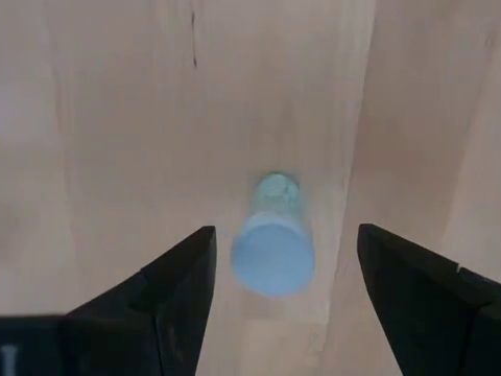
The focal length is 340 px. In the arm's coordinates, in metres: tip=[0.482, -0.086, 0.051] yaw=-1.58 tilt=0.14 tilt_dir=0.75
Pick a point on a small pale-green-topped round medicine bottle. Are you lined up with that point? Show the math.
Small pale-green-topped round medicine bottle: pixel (273, 242)
Spot straight below the gripper: (288, 243)
Offset right in the picture ≈ -0.005 m
Offset up in the picture ≈ 0.002 m
Picture right, in the arm's axes = (cos(yaw), sin(yaw)) = (cos(-1.58), sin(-1.58)) = (-0.009, -1.000)
Picture up, in the arm's axes = (-sin(yaw), cos(yaw)) = (1.000, -0.009)
Move = offset right · picture right + offset up · picture up = -0.005 · (-0.009, -1.000) + 0.002 · (1.000, -0.009) = (0.002, 0.005) m
Goal = tip + move = (0.482, -0.086) + (0.002, 0.005) = (0.484, -0.081) m
Distance to move = √(0.002² + 0.005²) = 0.005 m
Lined up (within 0.02 m)? 0.005 < 0.02, so yes
